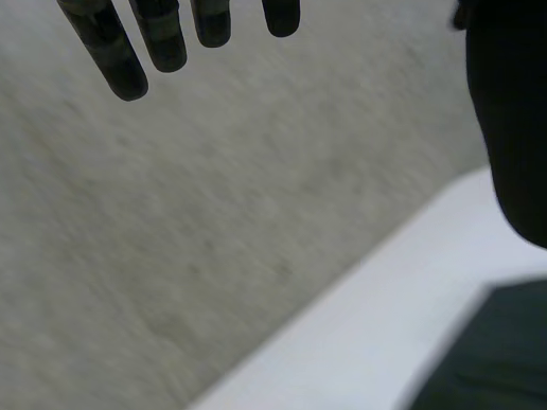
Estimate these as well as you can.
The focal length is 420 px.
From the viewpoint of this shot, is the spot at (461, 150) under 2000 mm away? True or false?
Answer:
true
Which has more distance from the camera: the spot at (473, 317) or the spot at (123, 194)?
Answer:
spot at (123, 194)
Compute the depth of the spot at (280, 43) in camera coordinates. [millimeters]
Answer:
708
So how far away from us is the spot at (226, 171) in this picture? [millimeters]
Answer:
632
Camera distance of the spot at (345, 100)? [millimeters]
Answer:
745
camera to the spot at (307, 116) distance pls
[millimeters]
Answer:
707
